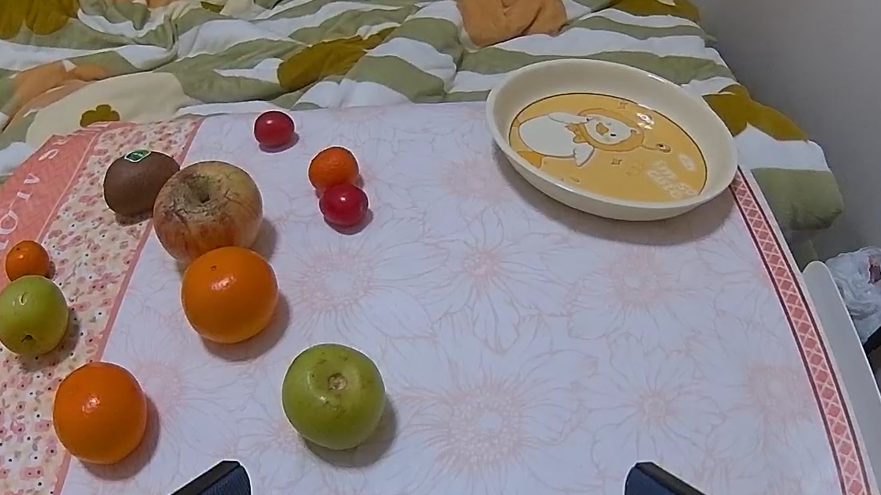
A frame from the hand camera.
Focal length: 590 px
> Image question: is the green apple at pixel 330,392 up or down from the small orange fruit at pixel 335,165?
down
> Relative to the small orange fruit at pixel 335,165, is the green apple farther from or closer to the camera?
closer
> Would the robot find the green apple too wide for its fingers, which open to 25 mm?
yes
